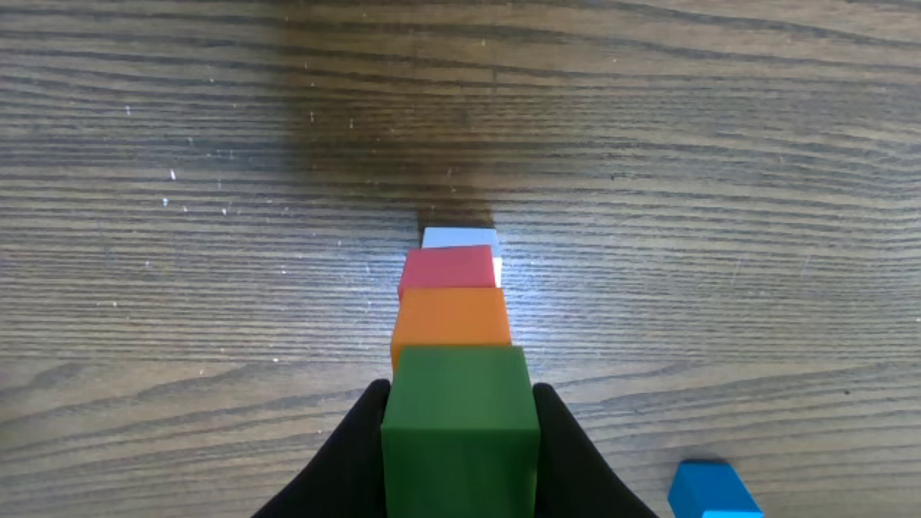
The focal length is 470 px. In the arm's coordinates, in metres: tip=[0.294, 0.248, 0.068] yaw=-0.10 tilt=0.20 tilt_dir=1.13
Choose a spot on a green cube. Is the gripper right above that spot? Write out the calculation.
Green cube: pixel (459, 417)
Where the gripper would land: (463, 403)
Offset right in the image ≈ 0.000 m
Offset up in the image ≈ 0.010 m (measured in the arm's xy plane; from this camera angle, the point appears below the landing spot)
Image right, in the arm's axes = (cos(yaw), sin(yaw)) = (cos(-0.10), sin(-0.10)) = (0.995, -0.100)
Image up, in the arm's axes = (-sin(yaw), cos(yaw)) = (0.100, 0.995)
Move = offset right × image right + offset up × image up = 0.000 × (0.995, -0.100) + 0.010 × (0.100, 0.995) = (0.001, 0.010) m
Goal = tip + move = (0.294, 0.248) + (0.001, 0.010) = (0.295, 0.258) m
Length of the move = √(0.001² + 0.010²) = 0.010 m
Lined up (within 0.02 m)? 0.010 < 0.02, so yes
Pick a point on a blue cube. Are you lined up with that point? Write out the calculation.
Blue cube: pixel (714, 488)
Where the gripper would land: (463, 403)
Offset right in the image ≈ 0.108 m
Offset up in the image ≈ -0.114 m
Image right, in the arm's axes = (cos(yaw), sin(yaw)) = (cos(-0.10), sin(-0.10)) = (0.995, -0.100)
Image up, in the arm's axes = (-sin(yaw), cos(yaw)) = (0.100, 0.995)
Move = offset right × image right + offset up × image up = 0.108 × (0.995, -0.100) + (-0.114) × (0.100, 0.995) = (0.096, -0.124) m
Goal = tip + move = (0.294, 0.248) + (0.096, -0.124) = (0.390, 0.124) m
Length of the move = √(0.096² + (-0.124)²) = 0.157 m
Lined up (within 0.02 m)? 0.157 ≥ 0.02, so no
